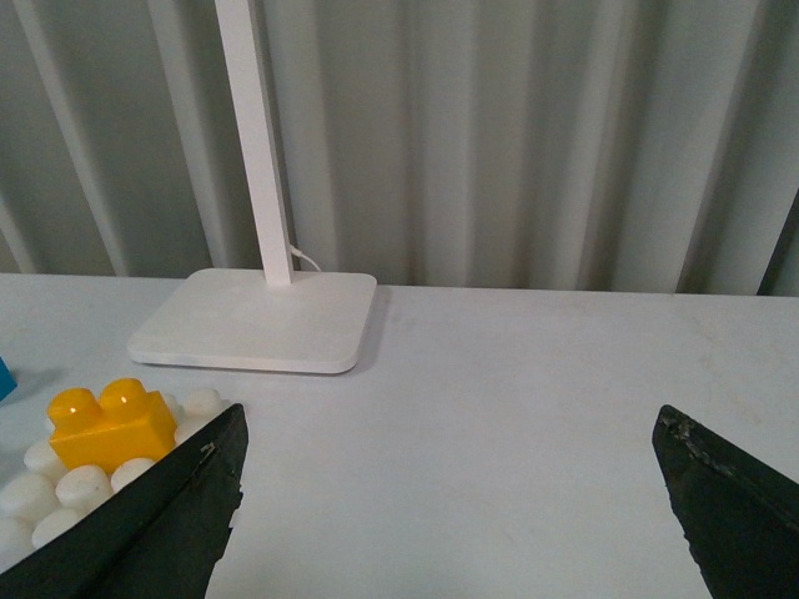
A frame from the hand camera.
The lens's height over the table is 26.6 centimetres.
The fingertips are 19.5 centimetres off the table.
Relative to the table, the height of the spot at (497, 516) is 0.0 centimetres.
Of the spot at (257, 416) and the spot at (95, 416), the spot at (95, 416) is higher.
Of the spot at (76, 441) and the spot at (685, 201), the spot at (685, 201) is higher.
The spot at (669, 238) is 5.2 centimetres above the table.
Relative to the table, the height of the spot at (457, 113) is 17.5 centimetres.
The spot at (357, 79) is 20.7 centimetres above the table.
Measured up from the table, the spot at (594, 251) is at 1.6 centimetres.
